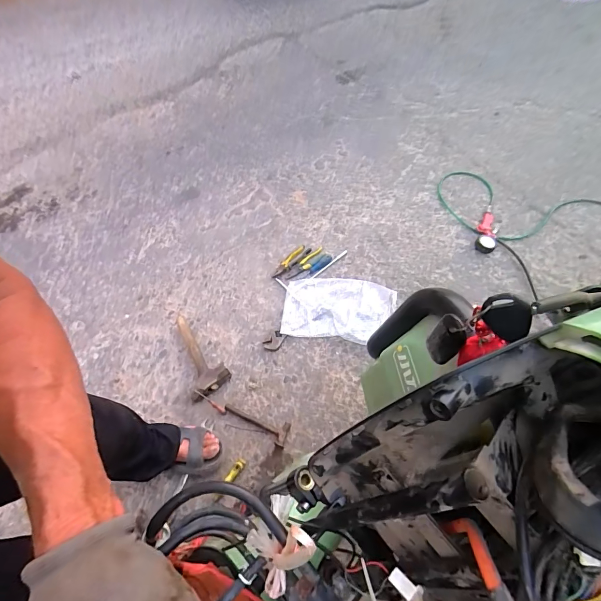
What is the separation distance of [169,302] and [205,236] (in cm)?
36.1

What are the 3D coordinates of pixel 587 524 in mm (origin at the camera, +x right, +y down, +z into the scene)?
(134, 105, 162)

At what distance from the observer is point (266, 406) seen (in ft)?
3.618

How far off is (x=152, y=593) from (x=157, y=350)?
110.0 cm

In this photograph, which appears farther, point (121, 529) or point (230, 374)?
point (230, 374)

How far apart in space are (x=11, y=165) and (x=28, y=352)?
2.397 metres

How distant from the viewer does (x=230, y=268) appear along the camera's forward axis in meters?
1.427

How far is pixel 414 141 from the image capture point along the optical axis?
185.3 centimetres

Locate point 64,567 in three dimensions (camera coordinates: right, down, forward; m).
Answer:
(-0.144, 0.164, 0.213)

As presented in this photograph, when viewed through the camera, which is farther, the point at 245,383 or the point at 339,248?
the point at 339,248

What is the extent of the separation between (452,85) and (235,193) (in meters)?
1.722

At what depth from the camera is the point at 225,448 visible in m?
1.022

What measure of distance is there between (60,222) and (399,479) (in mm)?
1913

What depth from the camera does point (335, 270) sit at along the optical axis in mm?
1386

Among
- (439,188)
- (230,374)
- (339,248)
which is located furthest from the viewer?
(439,188)

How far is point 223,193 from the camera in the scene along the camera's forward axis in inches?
64.86

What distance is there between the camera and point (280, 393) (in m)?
1.120

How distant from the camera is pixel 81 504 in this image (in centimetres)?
24.3

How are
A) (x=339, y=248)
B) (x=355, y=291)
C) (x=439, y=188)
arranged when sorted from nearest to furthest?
(x=355, y=291), (x=339, y=248), (x=439, y=188)

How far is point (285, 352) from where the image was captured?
3.933 feet

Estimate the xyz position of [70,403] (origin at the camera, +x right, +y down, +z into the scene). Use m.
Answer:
(-0.189, 0.084, 0.286)

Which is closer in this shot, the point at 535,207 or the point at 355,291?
the point at 355,291

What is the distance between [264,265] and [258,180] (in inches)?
21.57
